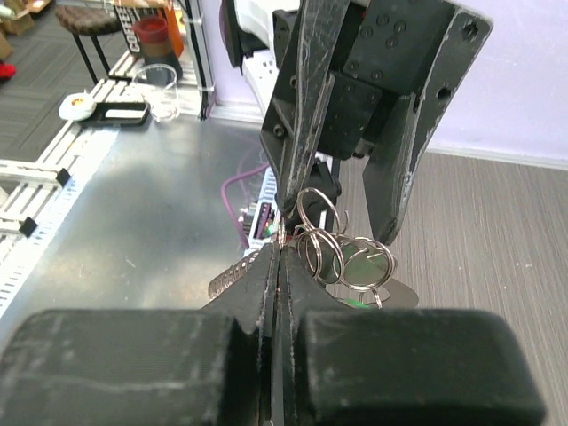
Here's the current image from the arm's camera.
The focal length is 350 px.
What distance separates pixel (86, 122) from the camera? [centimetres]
75.8 cm
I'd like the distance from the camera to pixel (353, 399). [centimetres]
3.0 cm
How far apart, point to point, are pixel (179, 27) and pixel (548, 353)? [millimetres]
1004 mm
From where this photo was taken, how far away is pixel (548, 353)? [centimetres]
49.7 cm
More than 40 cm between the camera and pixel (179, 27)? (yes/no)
yes
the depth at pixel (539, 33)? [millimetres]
581 mm
